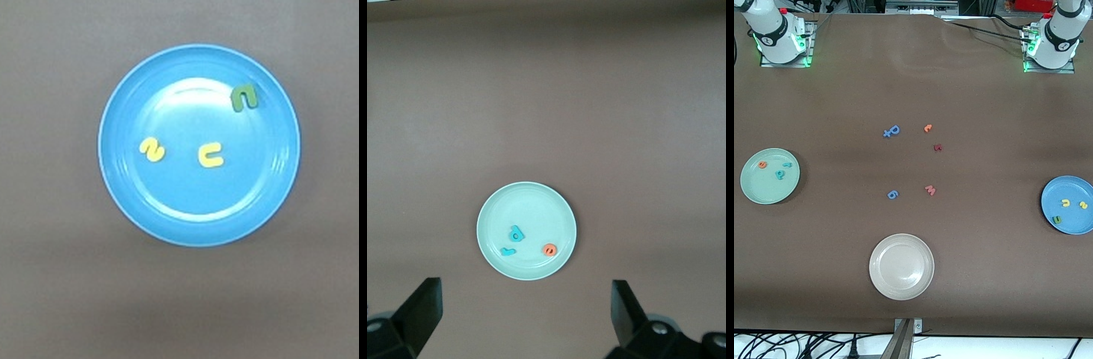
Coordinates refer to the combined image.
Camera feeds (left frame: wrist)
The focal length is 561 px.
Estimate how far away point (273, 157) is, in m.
0.562
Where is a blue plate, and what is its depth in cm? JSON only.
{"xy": [188, 201], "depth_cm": 57.3}
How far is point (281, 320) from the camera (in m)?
0.603
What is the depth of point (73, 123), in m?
0.569
